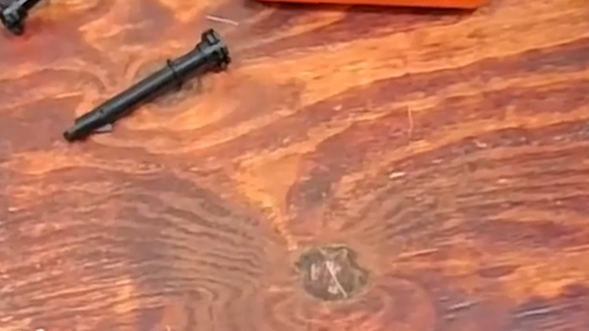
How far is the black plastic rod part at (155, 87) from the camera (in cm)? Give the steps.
Edges: (69, 141), (221, 39)
Actual size: about 9.7 cm
Size in the image = sqrt((221 - 69)^2 + (141 - 39)^2) = 183 px
Focal length: about 740 px
Distance from the camera = focal length * actual size / size in the image = 740 * 9.7 / 183 = 39.2 cm
